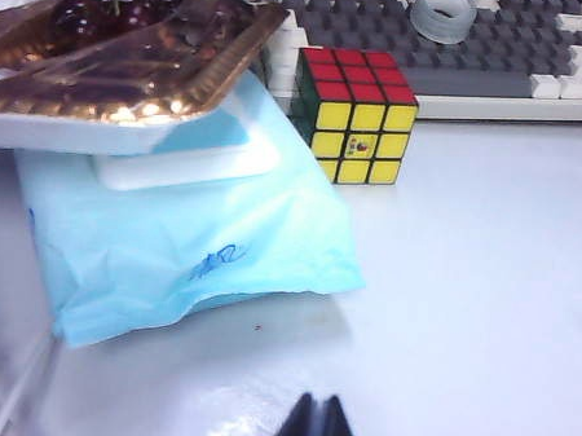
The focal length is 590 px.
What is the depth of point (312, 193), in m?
0.260
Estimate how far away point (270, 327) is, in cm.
25.7
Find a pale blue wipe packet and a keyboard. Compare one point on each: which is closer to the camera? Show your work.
Pale blue wipe packet: at (131, 260), depth ≈ 21.2 cm
Keyboard: at (539, 56), depth ≈ 45.6 cm
Depths: 21.2 < 45.6
Closer: pale blue wipe packet
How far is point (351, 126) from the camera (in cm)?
32.0
